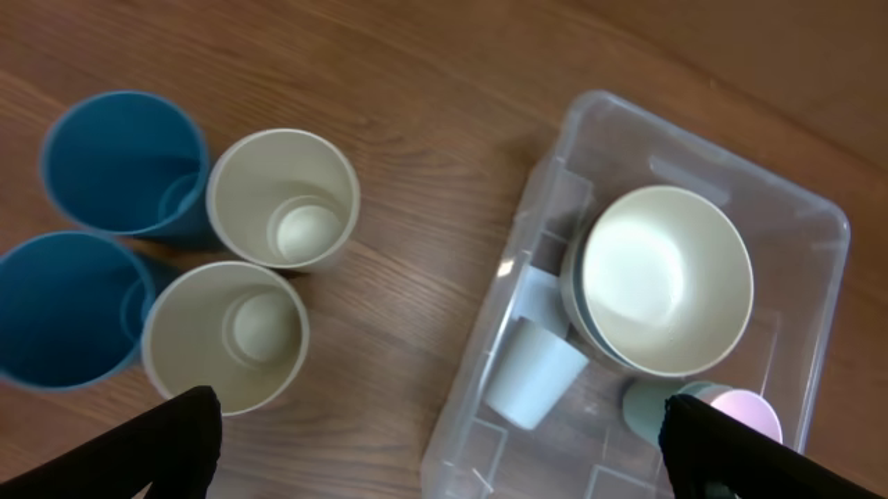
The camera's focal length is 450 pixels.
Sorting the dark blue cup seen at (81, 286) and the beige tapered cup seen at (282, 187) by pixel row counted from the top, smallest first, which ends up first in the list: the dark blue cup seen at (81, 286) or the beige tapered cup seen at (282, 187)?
the beige tapered cup
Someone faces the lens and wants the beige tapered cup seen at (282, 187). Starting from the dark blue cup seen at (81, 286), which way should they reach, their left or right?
left
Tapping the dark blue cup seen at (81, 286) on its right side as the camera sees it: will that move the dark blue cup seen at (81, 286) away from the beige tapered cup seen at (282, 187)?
yes
